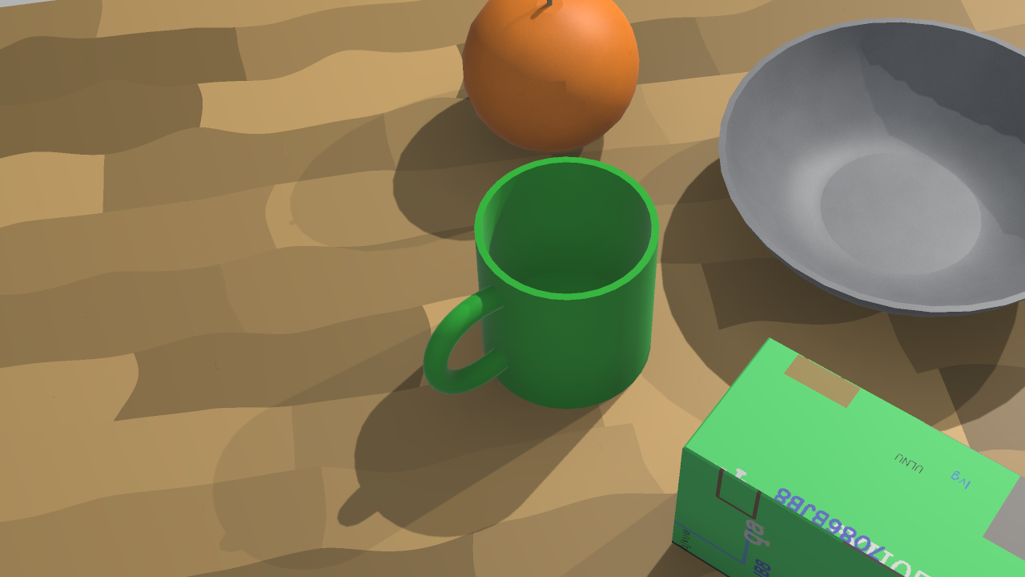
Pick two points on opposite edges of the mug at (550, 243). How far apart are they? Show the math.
Real size ≈ 10.2 cm
Edge pixels: (530, 401), (562, 157)
Apparent size = √((562 - 530)² + (401 - 157)²) = 246 px
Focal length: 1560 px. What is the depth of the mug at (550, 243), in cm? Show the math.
Depth = focal length · real size / apparent size = 1560 · 10.2 / 246 = 64.7 cm
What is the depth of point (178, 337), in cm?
68.0
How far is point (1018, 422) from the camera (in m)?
0.642
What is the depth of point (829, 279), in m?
0.672
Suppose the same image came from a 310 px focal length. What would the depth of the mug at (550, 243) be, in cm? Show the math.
Depth = focal length · real size / apparent size = 310 · 10.2 / 246 = 12.9 cm
